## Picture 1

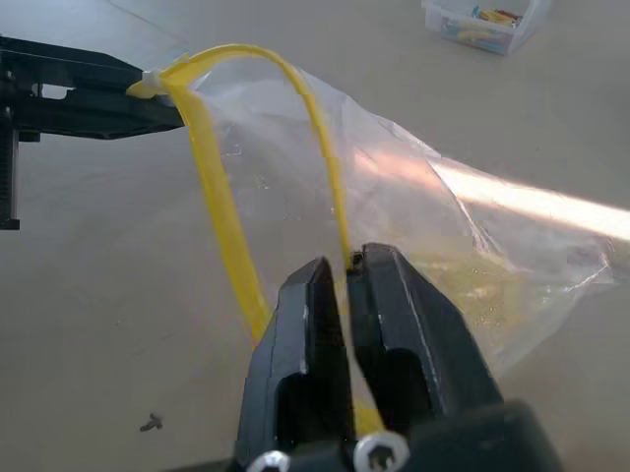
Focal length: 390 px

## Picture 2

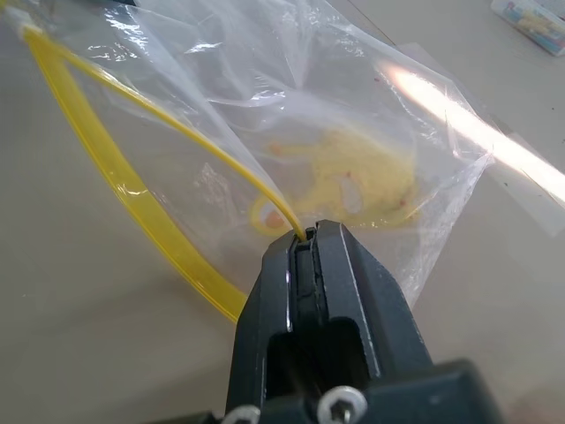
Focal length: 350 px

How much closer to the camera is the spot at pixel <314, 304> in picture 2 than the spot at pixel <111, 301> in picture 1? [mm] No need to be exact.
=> 125 millimetres
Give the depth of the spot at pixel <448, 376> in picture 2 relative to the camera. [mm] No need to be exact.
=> 46 millimetres
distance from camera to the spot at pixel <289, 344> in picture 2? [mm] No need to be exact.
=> 63 millimetres
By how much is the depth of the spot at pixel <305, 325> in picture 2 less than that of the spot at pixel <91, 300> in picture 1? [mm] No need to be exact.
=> 126 millimetres
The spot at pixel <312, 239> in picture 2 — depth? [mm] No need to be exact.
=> 81 millimetres
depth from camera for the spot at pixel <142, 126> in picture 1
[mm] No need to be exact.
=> 167 millimetres
